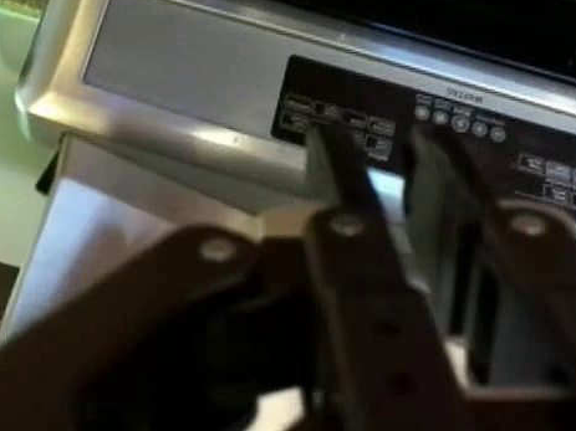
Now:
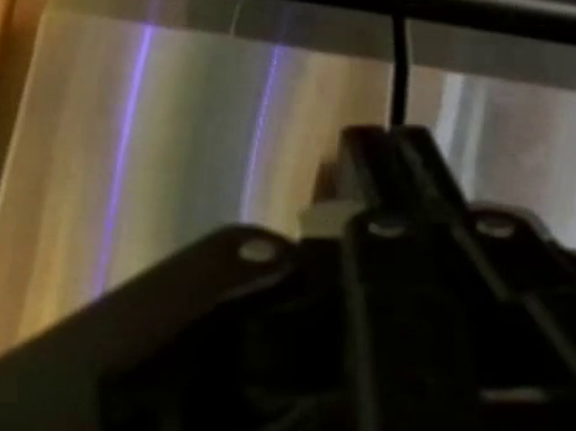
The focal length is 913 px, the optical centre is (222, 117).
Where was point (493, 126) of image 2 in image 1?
out of view
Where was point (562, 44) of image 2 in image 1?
hidden
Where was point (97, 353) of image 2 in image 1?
on the gripper
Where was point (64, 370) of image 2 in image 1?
on the gripper
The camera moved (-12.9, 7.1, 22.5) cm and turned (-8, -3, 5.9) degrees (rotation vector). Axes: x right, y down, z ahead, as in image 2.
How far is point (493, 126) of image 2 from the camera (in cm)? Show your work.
Same point in image 1: out of view, so can't triangulate
Depth by eye: about 19.6 cm
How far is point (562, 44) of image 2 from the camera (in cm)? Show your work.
Same point in image 1: hidden, so can't triangulate
Depth by eye: about 20.8 cm
